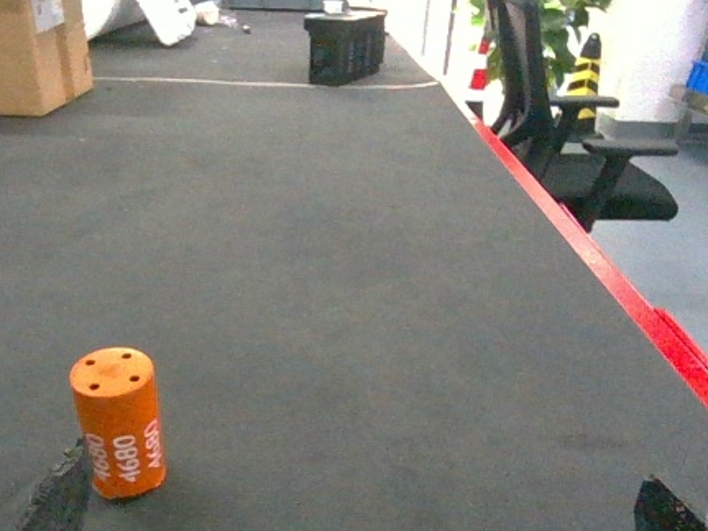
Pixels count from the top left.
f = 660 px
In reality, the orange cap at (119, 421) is 0.043 m wide.
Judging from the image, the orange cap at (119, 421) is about 0.087 m long.
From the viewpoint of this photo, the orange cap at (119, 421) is 0.348 m away.
